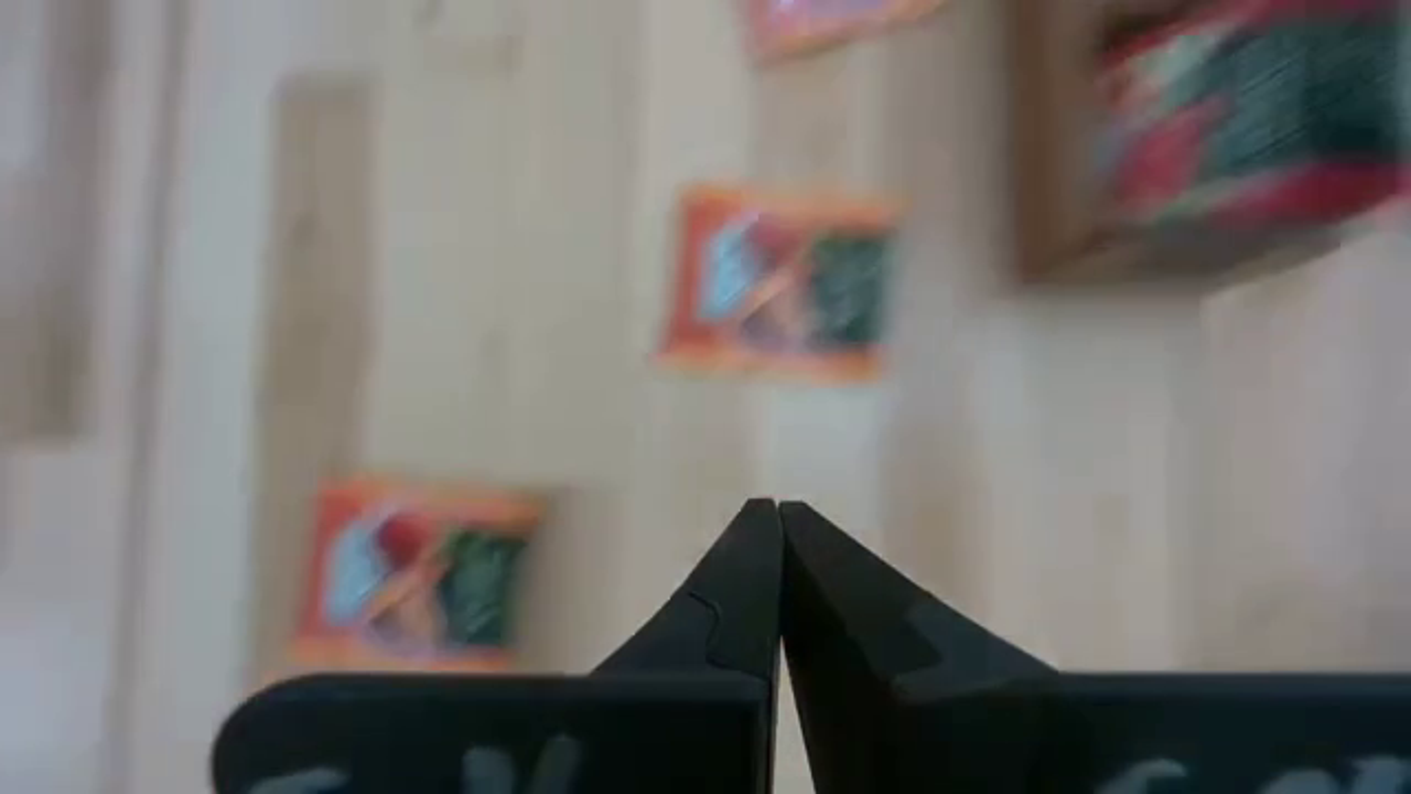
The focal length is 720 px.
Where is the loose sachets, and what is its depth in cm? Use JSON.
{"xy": [783, 281], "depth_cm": 25.5}
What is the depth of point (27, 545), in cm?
25.0
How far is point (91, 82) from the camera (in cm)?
26.4
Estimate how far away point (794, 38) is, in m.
0.26
